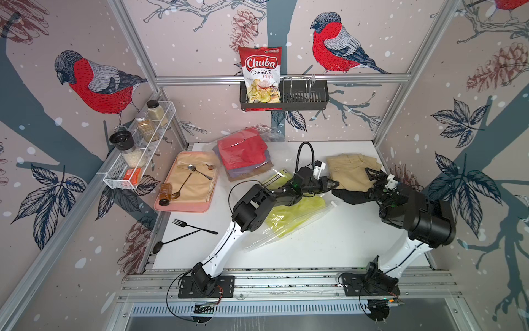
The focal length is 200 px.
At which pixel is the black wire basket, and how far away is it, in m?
(297, 93), 1.094 m
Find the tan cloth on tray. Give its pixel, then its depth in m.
(194, 175), 1.078 m
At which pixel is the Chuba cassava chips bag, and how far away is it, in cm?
(262, 73), 83.8 cm
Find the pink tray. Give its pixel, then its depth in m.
(190, 186), 1.032 m
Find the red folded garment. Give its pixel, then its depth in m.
(245, 147), 1.076 m
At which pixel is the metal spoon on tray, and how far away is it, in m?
(193, 168), 1.096 m
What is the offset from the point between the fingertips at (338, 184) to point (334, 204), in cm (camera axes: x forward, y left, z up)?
-0.9, 2.1, -8.9
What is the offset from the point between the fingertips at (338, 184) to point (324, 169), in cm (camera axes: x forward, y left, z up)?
0.3, 6.5, 7.0
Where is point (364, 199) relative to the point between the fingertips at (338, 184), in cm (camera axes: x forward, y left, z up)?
1.5, -12.8, -7.3
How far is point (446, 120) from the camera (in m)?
0.772
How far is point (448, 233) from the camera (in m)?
0.486
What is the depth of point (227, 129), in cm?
121.2
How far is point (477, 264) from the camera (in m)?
0.674
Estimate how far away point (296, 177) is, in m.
0.820
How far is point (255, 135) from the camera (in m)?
1.122
